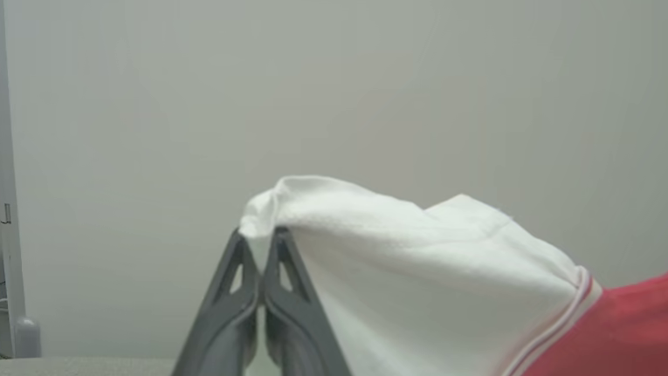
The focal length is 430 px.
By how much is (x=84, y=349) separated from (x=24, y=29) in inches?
17.97

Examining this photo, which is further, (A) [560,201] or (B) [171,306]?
(A) [560,201]

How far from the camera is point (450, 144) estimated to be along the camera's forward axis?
2.052 feet

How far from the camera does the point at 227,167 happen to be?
21.80 inches

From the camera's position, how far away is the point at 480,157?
643mm

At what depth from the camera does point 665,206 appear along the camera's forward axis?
745mm

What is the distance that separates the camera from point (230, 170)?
1.822 feet

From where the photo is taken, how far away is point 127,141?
0.509m

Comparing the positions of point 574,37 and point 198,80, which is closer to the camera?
point 198,80

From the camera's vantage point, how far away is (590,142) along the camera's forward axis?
0.679 m

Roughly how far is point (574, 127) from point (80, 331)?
2.507ft

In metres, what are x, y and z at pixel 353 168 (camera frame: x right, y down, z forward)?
(0.024, -0.026, 0.600)

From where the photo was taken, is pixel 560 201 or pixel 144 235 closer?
pixel 144 235

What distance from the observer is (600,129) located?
0.677 m

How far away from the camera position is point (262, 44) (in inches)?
20.56

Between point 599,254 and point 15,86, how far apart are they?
0.867m

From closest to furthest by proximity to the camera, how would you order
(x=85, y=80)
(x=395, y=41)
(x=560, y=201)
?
(x=85, y=80) → (x=395, y=41) → (x=560, y=201)

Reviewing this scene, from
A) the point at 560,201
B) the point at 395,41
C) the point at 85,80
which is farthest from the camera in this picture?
the point at 560,201

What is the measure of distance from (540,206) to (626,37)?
0.244m

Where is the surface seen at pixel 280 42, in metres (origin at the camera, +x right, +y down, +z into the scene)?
(-0.065, -0.177, 0.528)

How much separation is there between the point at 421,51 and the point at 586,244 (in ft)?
1.336

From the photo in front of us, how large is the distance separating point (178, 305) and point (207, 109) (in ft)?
0.953

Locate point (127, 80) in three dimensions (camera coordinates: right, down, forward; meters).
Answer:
(-0.248, -0.133, 0.491)
